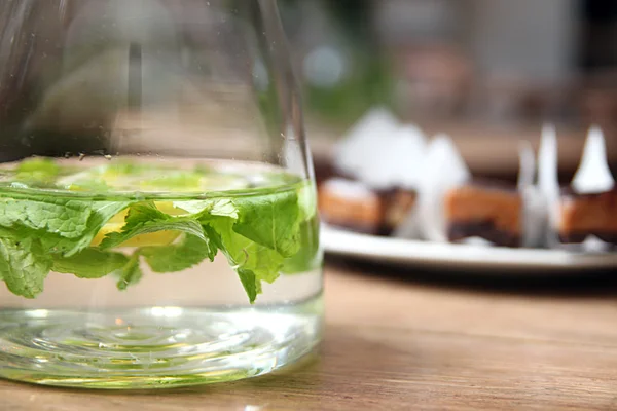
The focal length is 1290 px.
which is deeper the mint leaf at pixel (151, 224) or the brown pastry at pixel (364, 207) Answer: brown pastry
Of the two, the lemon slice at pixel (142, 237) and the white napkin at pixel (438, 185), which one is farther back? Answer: white napkin
